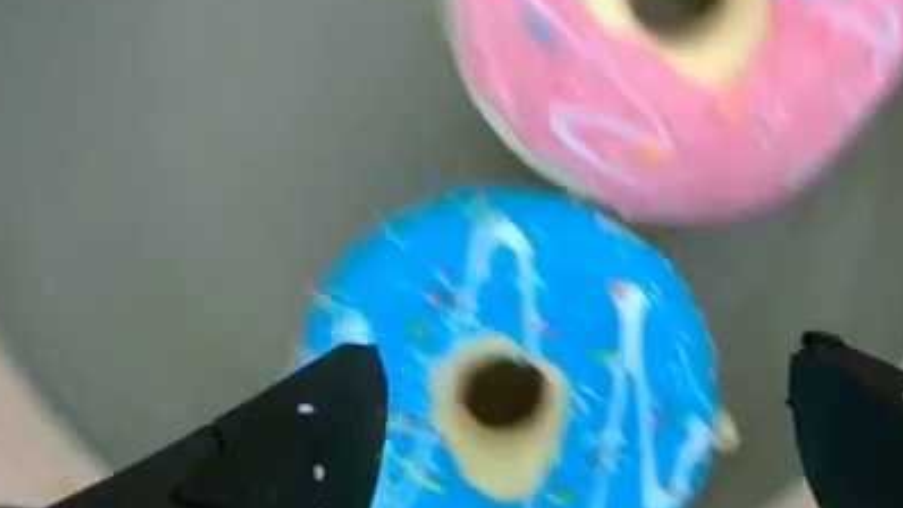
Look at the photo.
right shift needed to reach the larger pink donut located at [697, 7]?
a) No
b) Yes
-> b)
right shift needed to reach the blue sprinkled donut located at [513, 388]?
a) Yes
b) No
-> b)
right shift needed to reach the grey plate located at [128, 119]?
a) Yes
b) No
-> b)
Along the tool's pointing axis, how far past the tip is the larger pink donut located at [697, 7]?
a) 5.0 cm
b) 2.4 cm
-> a)
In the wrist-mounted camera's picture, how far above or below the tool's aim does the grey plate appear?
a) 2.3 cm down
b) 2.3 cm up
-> b)
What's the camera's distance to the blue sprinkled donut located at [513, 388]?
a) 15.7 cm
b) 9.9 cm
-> a)
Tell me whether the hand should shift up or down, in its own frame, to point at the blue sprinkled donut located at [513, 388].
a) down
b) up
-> a)
